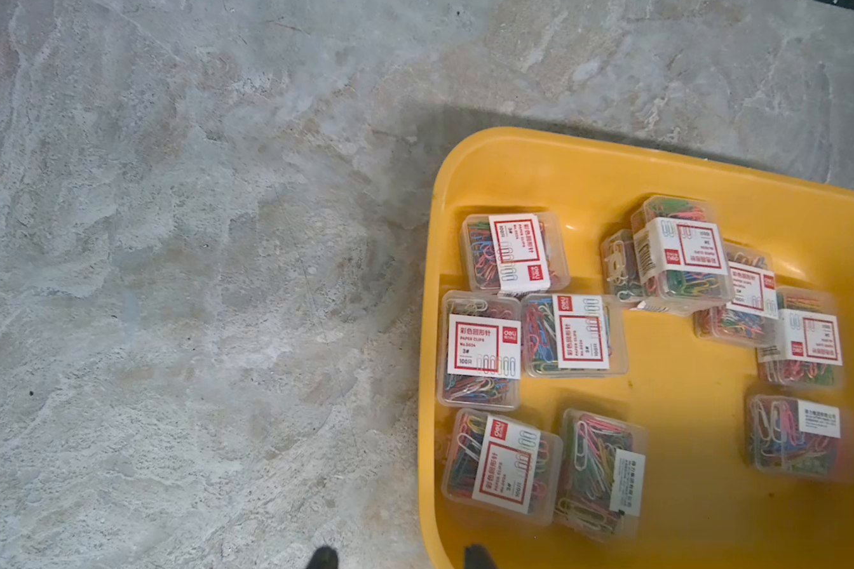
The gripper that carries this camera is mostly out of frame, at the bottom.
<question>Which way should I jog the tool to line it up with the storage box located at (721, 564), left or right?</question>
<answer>Right.</answer>
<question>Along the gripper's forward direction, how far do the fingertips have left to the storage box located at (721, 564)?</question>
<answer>123 millimetres.</answer>
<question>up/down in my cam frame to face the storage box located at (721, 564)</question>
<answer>Down.</answer>
